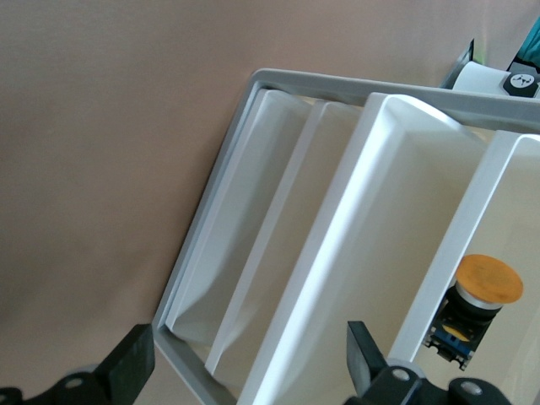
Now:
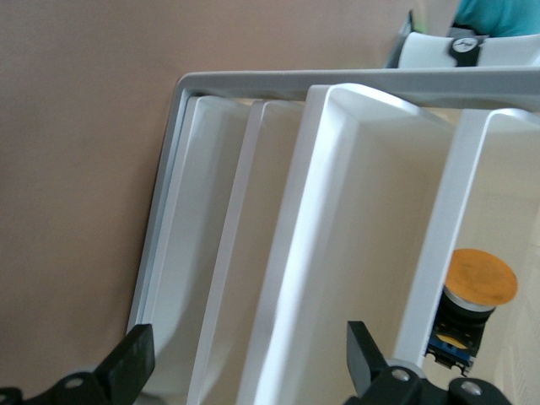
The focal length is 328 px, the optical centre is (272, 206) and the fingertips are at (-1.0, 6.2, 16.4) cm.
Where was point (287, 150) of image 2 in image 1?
[336, 149]
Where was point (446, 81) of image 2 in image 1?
[490, 105]
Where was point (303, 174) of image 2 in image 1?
[349, 170]
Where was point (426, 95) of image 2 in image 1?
[469, 115]
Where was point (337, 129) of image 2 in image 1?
[386, 134]
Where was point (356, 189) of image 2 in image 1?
[391, 191]
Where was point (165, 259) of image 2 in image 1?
[213, 225]
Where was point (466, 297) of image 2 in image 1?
[474, 292]
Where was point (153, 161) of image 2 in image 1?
[218, 139]
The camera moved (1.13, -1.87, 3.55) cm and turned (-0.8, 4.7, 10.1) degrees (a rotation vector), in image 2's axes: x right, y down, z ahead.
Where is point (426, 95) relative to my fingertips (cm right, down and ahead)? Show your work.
Match in image 1: (469, 115)
Lens distortion: small
Without the rotation = (469, 115) rotated by (0.8, -4.7, -10.1) degrees = (417, 84)
Disparity in y = 84 - 95 = -11 px
Pixels from centre = 84 - 206 = -122 px
Depth = (focal length * move down - pixels from centre * move ahead) / disparity = (328 * (-1.87) - (-122) * 3.55) / (-11) = (-613.36 - (-433.1)) / (-11) = -180.26 / (-11) = 16.4 cm
Right of the camera = (x - centre x) * depth / focal length = (426 - 272) * 16.4 / 328 = 7.7 cm
Down from the camera = (y - centre y) * depth / focal length = (95 - 206) * 16.4 / 328 = -5.5 cm
Offset = (right, down, depth) - fingertips = (7.7, -5.5, 16.4) - (-1.0, 6.2, 16.4) = (8.7, -11.7, 0.0) cm
Would the fingertips close on that exact spot? no
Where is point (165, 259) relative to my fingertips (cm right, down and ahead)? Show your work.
Match in image 1: (213, 225)
Lens distortion: small
Without the rotation = (213, 225) rotated by (0.8, -4.7, -10.1) degrees = (189, 233)
Disparity in y = 233 - 259 = -26 px
Pixels from centre = 233 - 206 = 27 px
Depth = (focal length * move down - pixels from centre * move ahead) / disparity = (328 * (-1.87) - 27 * 3.55) / (-26) = (-613.36 - 95.85) / (-26) = -709.21 / (-26) = 27.3 cm
Right of the camera = (x - centre x) * depth / focal length = (165 - 272) * 27.3 / 328 = -8.9 cm
Down from the camera = (y - centre y) * depth / focal length = (259 - 206) * 27.3 / 328 = 4.4 cm
Offset = (right, down, depth) - fingertips = (-8.9, 4.4, 27.3) - (-1.0, 6.2, 16.4) = (-7.9, -1.8, 10.9) cm
Would the fingertips close on that exact spot? no
